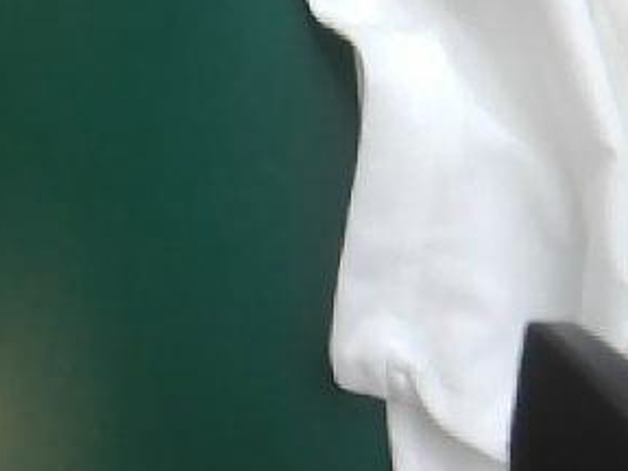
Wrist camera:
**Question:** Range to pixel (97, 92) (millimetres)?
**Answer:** 338 mm.

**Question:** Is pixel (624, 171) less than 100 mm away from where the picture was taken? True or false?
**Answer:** False.

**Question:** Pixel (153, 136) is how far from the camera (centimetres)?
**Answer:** 33.5 cm.

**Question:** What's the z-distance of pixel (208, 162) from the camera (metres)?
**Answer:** 0.334 m.

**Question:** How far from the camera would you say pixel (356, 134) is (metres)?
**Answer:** 0.334 m.

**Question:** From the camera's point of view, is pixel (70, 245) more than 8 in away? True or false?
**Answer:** True.

